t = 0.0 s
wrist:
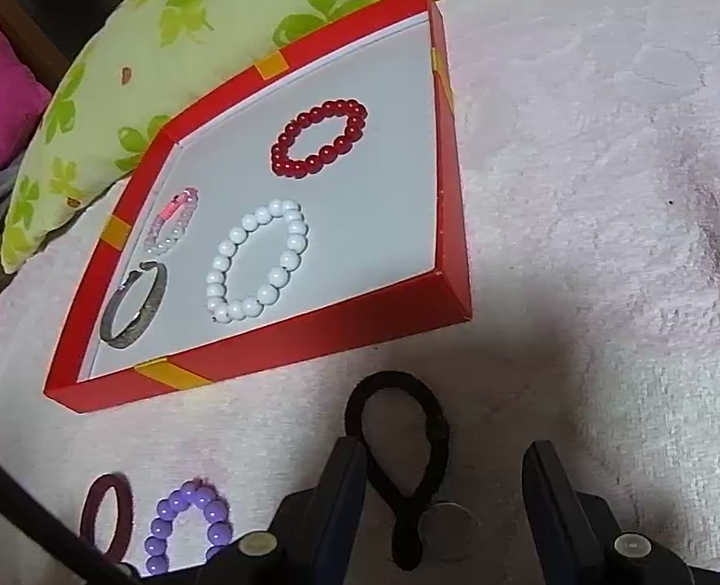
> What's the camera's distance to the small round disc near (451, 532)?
Seen from the camera, the small round disc near (451, 532) lies at a depth of 13.5 centimeters.
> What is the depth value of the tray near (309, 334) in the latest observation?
The depth of the tray near (309, 334) in the latest observation is 18.3 centimeters.
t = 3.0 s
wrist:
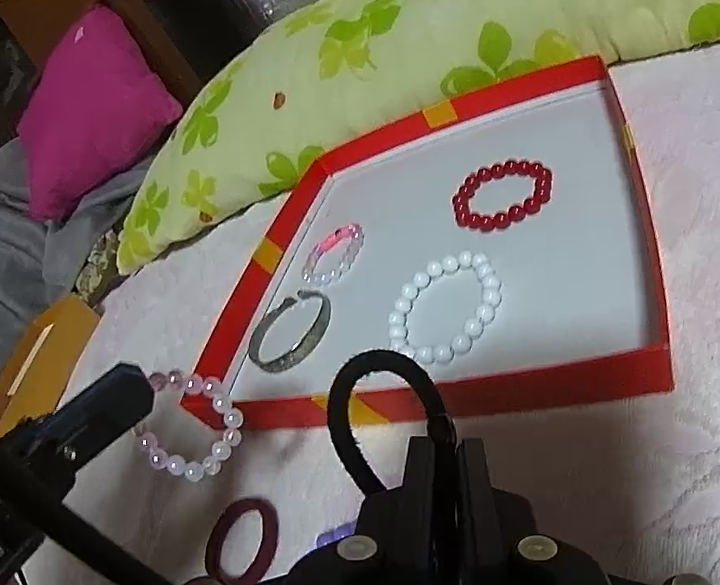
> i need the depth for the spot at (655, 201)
Relative to the camera, the spot at (655, 201) sits at a depth of 22.6 centimeters.
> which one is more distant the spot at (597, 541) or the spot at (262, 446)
Out of the spot at (597, 541) and the spot at (262, 446), the one further from the camera is the spot at (262, 446).
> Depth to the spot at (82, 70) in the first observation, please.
The spot at (82, 70) in the first observation sits 48.4 centimeters from the camera.
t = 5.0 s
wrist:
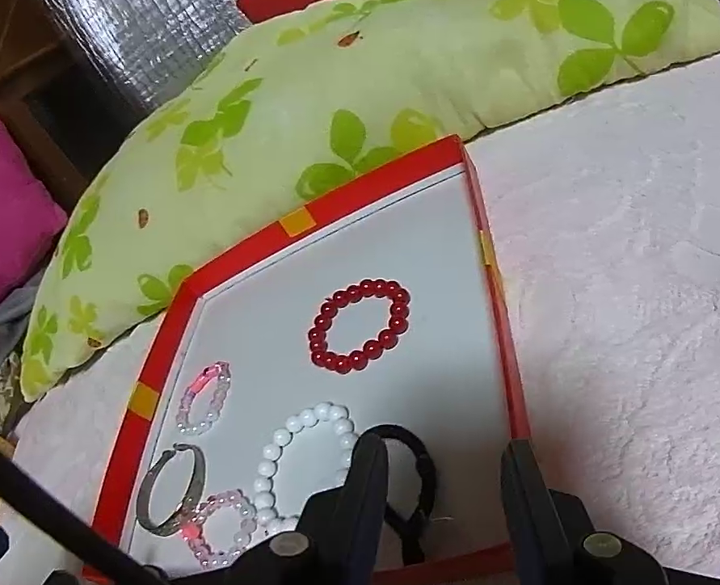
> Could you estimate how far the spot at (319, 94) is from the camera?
Along the camera's viewing axis, the spot at (319, 94) is 37.4 centimeters out.
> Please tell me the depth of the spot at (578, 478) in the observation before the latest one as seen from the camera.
From the lens, the spot at (578, 478) in the observation before the latest one is about 15.7 centimeters away.
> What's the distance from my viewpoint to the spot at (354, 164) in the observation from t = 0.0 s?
From the lens, the spot at (354, 164) in the observation from t = 0.0 s is about 25.5 centimeters away.
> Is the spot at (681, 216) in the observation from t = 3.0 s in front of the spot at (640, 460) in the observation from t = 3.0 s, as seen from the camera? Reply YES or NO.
NO
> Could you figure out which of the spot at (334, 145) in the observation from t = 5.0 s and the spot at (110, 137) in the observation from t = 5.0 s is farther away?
From the camera's viewpoint, the farther of the spot at (334, 145) in the observation from t = 5.0 s and the spot at (110, 137) in the observation from t = 5.0 s is the spot at (110, 137) in the observation from t = 5.0 s.
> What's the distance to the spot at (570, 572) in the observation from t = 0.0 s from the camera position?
The camera sees the spot at (570, 572) in the observation from t = 0.0 s at a depth of 6.8 centimeters.
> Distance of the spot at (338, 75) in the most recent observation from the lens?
Measured from the camera, the spot at (338, 75) in the most recent observation is 36.6 centimeters away.
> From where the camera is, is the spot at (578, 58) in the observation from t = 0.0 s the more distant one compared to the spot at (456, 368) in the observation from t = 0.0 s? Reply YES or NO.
YES
